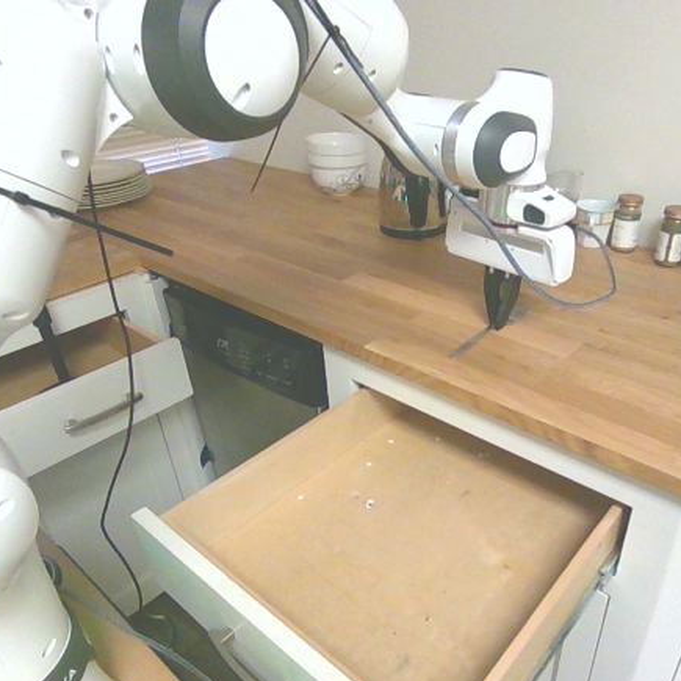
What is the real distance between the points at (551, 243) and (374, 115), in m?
0.269
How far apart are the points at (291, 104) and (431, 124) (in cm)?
34.8
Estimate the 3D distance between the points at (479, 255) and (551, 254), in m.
0.123
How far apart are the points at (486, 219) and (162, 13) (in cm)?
55.2
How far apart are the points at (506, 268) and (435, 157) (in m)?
0.200
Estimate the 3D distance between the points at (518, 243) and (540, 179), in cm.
8.6
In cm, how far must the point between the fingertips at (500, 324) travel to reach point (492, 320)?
1.6
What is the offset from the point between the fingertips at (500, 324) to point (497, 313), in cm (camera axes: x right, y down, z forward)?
-0.6, -1.5, -1.1
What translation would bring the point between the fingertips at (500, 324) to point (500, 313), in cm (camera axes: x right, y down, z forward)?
-0.3, -1.4, -2.3
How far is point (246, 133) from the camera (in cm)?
38.9
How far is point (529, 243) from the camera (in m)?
0.811
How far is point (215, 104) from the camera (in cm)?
36.3
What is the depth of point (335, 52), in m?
0.479
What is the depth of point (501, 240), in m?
0.842
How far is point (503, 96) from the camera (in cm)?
70.1
